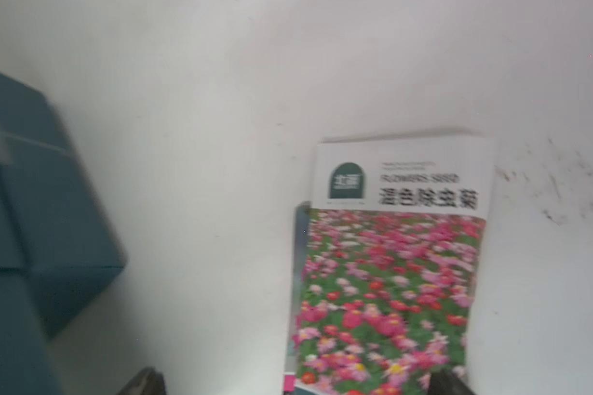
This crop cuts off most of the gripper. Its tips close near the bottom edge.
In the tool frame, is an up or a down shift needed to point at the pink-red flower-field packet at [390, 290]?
down
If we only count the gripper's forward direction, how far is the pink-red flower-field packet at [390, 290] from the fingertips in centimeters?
about 8.8 cm
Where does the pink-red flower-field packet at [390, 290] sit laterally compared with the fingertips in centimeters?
6.0 cm right
